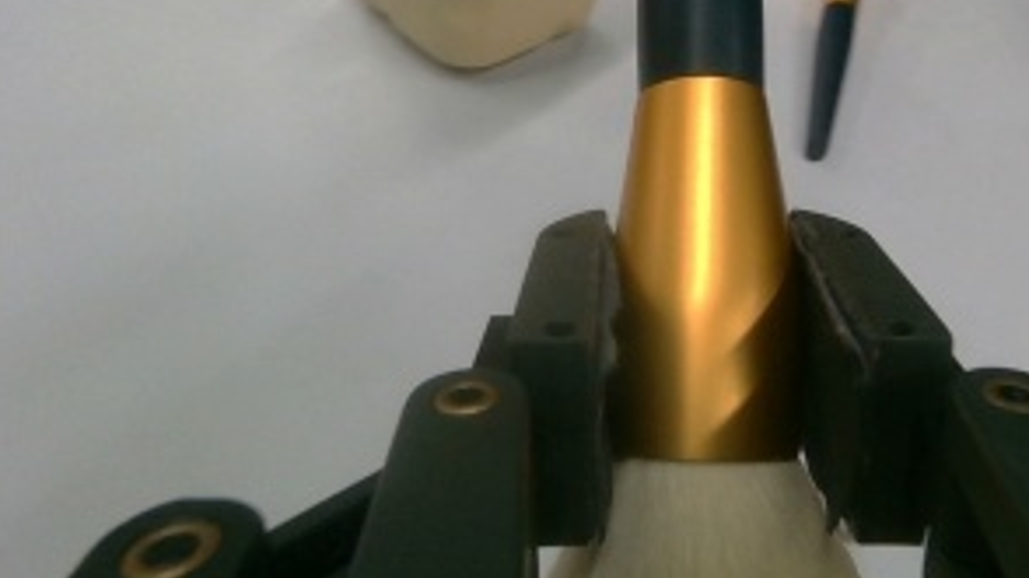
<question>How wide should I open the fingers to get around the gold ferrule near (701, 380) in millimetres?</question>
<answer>17</answer>
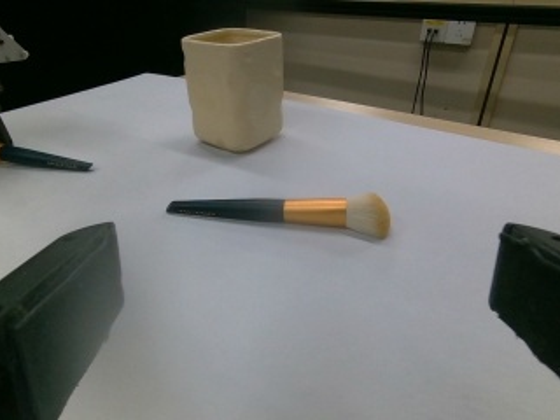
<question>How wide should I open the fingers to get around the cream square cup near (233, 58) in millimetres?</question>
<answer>97</answer>
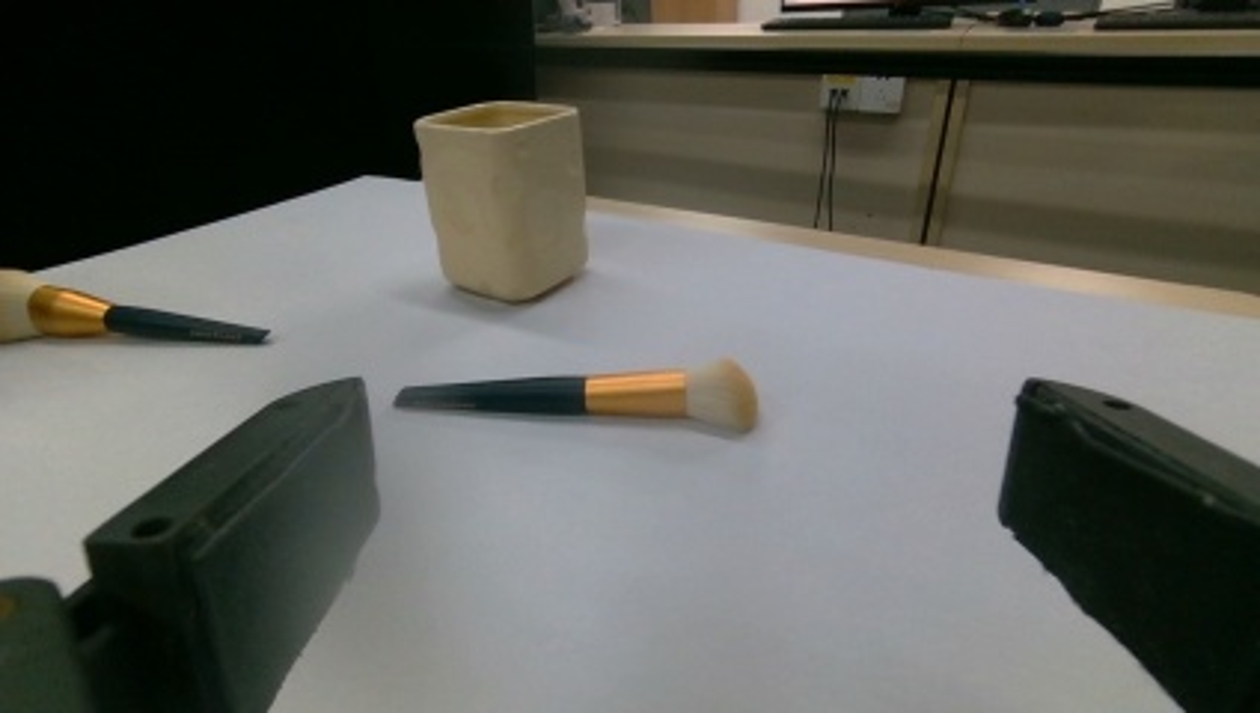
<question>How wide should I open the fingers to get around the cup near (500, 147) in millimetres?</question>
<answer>96</answer>
